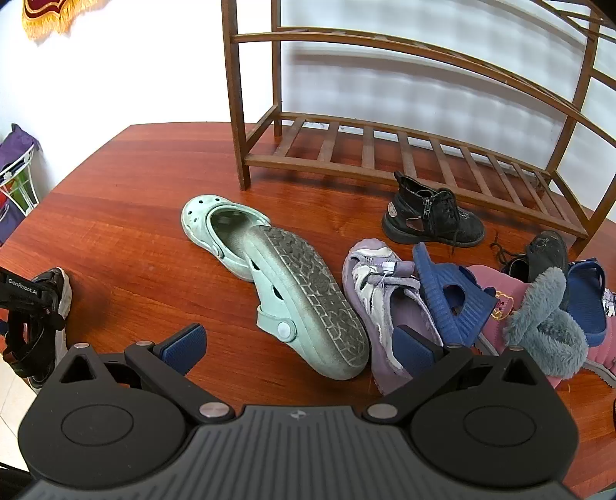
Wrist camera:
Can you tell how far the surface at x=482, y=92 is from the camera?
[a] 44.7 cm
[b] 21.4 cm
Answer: a
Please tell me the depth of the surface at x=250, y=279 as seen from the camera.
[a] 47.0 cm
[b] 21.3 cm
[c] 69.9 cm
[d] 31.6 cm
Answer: d
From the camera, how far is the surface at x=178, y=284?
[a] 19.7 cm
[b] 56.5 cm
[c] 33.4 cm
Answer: c
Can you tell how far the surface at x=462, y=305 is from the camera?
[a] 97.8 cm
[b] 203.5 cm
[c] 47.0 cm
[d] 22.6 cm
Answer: d
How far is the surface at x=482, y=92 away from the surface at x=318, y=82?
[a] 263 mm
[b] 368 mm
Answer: b
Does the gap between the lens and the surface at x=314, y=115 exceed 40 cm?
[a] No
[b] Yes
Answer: b
